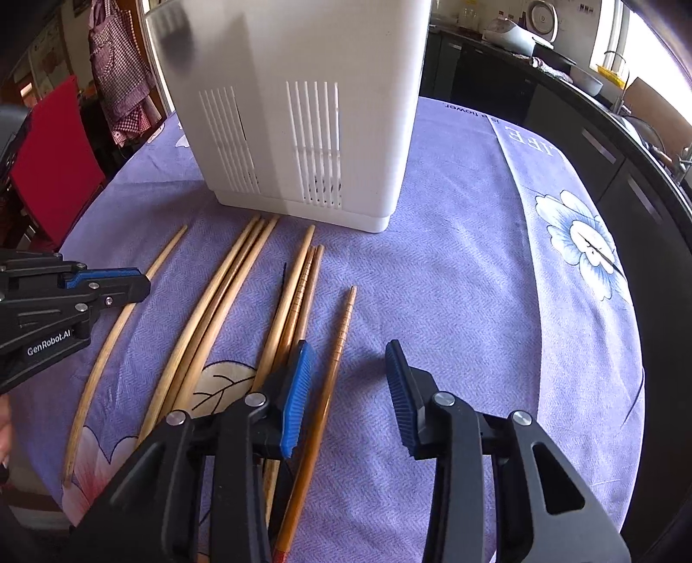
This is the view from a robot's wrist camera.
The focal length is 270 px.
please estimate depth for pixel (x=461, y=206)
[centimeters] I'd estimate 18.1 cm.
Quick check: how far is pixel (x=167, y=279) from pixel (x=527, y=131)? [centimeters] I'd say 47.6 cm.
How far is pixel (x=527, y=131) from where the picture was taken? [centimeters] I'd estimate 28.0 cm.
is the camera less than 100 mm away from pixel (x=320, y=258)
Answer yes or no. no
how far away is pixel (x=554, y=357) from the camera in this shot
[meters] About 0.121 m.
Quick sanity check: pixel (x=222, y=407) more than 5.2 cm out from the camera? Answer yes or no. yes
